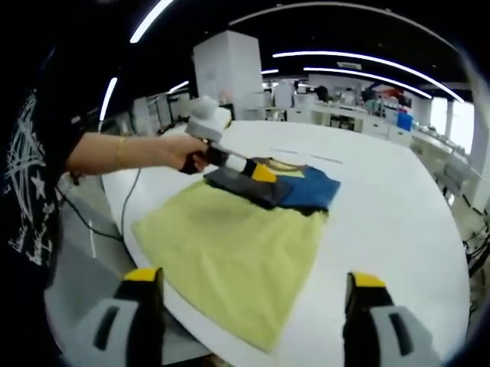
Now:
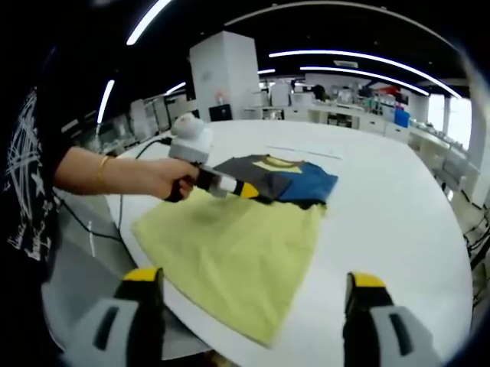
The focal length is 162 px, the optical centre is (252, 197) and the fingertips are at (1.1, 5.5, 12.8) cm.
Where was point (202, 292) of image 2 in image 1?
[203, 296]
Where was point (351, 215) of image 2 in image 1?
[352, 222]
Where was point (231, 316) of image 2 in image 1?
[232, 321]
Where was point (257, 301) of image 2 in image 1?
[258, 306]
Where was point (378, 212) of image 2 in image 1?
[379, 219]
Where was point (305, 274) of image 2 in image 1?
[306, 280]
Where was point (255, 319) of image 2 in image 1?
[255, 324]
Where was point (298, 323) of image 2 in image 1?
[298, 328]
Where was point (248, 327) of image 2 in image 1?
[248, 332]
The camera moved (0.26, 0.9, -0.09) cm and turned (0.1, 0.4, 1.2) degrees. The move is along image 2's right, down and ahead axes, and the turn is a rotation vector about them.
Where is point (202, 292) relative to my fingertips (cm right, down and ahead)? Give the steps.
Same point in image 1: (203, 296)
Lens distortion: too large to triangulate
Depth by eye ≈ 18.5 cm
Right of the camera ≈ -6.7 cm
Down from the camera ≈ 12.9 cm
From the fingertips = (right, down, depth) - fingertips = (-6.7, 12.9, 18.5) - (1.1, 5.5, 12.8) = (-7.8, 7.4, 5.7) cm
Is that point where the fingertips would close? no
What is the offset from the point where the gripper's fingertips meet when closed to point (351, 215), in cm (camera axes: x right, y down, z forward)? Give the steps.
Same point in image 1: (352, 222)
Lens distortion: too large to triangulate
Depth by eye ≈ 25.3 cm
Right of the camera ≈ 18.0 cm
Down from the camera ≈ 3.2 cm
From the fingertips = (right, down, depth) - fingertips = (18.0, 3.2, 25.3) - (1.1, 5.5, 12.8) = (16.9, -2.3, 12.5) cm
Is that point where the fingertips would close? no
